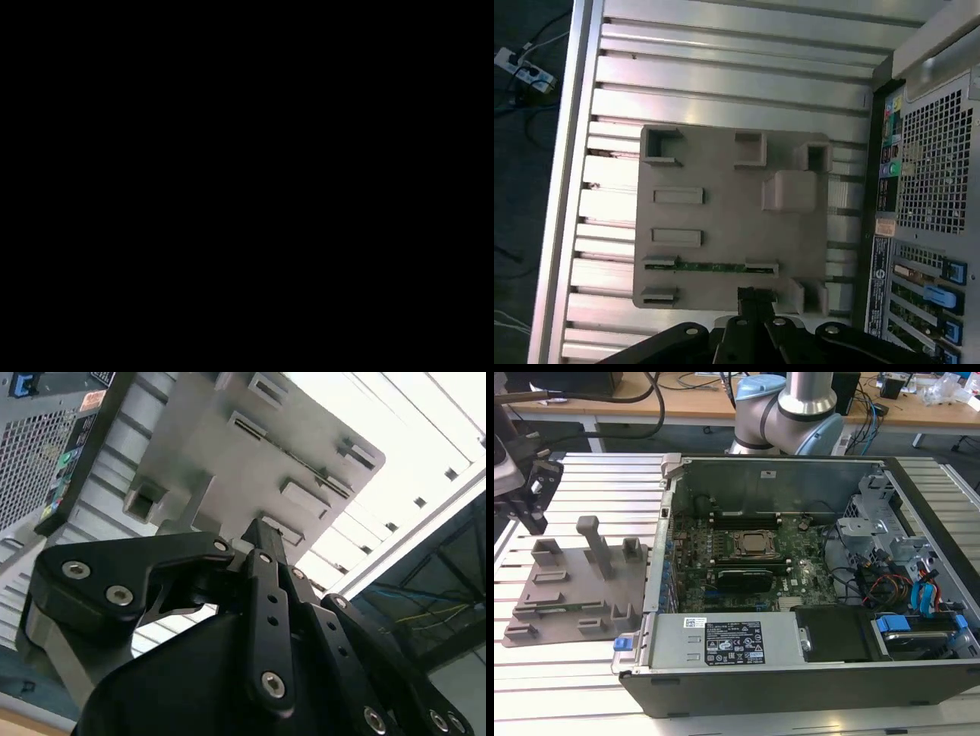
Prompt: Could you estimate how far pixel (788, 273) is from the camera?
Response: 339 millimeters

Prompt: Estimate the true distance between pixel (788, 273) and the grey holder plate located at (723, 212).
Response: 102 millimeters

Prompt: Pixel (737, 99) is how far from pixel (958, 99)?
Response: 214 millimeters

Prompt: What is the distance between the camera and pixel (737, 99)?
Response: 355 millimeters

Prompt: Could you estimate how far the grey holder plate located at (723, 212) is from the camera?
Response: 339 millimeters

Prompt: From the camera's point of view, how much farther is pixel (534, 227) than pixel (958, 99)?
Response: 893 millimeters

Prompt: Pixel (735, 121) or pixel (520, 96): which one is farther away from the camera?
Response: pixel (520, 96)

